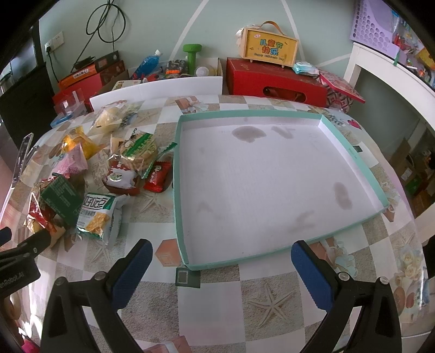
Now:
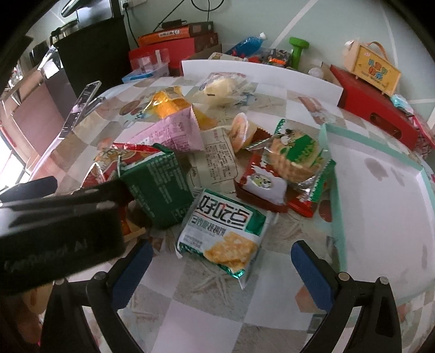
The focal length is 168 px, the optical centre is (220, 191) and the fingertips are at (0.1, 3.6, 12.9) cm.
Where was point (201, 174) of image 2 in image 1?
[90, 185]
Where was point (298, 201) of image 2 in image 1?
[149, 183]
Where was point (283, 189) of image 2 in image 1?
[130, 177]
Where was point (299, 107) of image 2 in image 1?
[173, 109]
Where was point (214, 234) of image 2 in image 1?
[90, 216]
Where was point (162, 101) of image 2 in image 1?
[68, 142]
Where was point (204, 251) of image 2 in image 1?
[85, 227]
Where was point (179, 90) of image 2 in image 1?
[80, 129]
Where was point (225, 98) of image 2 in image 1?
[109, 125]
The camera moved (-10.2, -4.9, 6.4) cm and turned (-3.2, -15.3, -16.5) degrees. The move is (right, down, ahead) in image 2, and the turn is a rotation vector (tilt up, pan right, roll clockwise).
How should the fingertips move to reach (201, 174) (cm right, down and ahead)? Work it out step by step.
Match in image 1: (90, 185)
Lens distortion: too large to triangulate
Estimated depth ≈ 16.5 cm
Right of the camera = (x − centre x) × depth / focal length = (201 − 220) × 16.5 / 168 = -1.9 cm
Down from the camera = (y − centre y) × depth / focal length = (174 − 191) × 16.5 / 168 = -1.7 cm
From the fingertips = (right, down, depth) − fingertips = (-1.9, -1.7, 16.5) − (0.1, 3.6, 12.9) = (-2.0, -5.3, 3.6) cm
Is that point where the fingertips would close? no
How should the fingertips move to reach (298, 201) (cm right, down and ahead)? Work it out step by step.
Match in image 1: (149, 183)
Lens distortion: too large to triangulate
Estimated depth ≈ 14.9 cm
Right of the camera ≈ 7.6 cm
Down from the camera ≈ 1.0 cm
From the fingertips = (right, down, depth) − fingertips = (7.6, 1.0, 14.9) − (0.1, 3.6, 12.9) = (7.5, -2.6, 2.0) cm
Is that point where the fingertips would close? no
